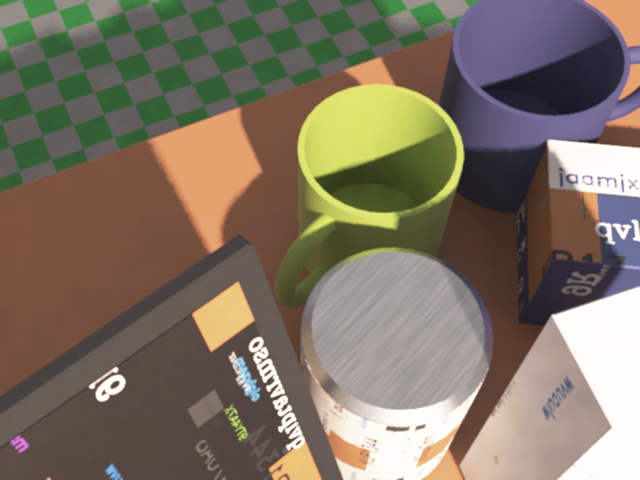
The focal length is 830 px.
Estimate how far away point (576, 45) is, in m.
0.460
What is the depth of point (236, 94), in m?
1.592
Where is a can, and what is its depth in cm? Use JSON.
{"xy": [393, 360], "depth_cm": 30.9}
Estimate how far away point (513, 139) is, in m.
0.416
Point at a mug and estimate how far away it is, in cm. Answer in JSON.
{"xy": [369, 173], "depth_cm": 46.7}
